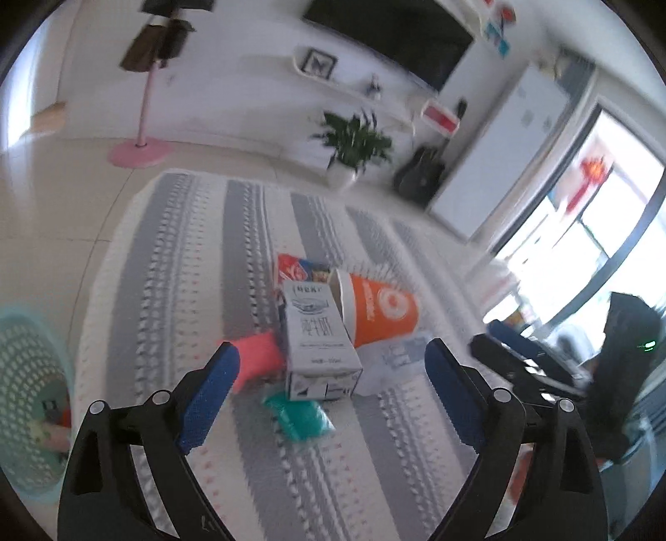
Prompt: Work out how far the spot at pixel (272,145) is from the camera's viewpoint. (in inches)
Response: 58.0 inches, roughly.

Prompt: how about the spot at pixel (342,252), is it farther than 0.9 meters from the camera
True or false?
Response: false

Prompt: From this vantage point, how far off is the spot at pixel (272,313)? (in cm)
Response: Approximately 27.6 centimeters.

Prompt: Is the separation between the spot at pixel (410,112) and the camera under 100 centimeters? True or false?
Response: false

